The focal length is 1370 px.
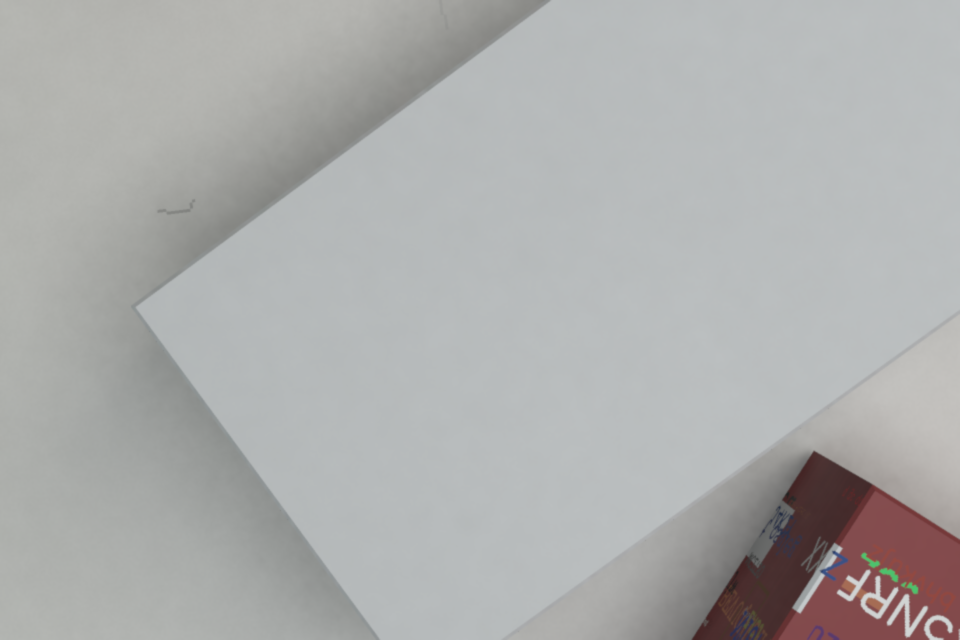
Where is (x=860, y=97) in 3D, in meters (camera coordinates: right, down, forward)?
(0.067, -0.039, 0.241)

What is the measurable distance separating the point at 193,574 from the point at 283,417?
7.5 centimetres

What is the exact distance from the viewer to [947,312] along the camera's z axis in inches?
9.54

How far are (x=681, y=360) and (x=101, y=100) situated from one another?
143 mm

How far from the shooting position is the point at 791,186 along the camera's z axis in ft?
0.794

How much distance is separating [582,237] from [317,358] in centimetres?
5.2

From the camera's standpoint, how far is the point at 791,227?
0.795 feet

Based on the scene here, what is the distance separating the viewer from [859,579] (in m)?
0.251

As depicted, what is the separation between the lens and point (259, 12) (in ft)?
0.978

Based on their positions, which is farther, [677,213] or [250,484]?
[250,484]

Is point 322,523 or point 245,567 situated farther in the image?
point 245,567

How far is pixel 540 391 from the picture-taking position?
244 millimetres

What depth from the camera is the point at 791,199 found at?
24.2cm

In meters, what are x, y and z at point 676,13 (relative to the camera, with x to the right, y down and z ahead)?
(0.035, -0.054, 0.241)

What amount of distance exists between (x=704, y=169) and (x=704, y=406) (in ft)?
0.138

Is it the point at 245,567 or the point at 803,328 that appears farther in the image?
the point at 245,567

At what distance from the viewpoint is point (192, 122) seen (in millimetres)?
299

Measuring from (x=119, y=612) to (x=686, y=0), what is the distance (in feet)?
0.588

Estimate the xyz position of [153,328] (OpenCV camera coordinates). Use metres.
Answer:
(-0.058, 0.002, 0.245)

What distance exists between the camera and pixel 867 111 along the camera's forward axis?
241 mm
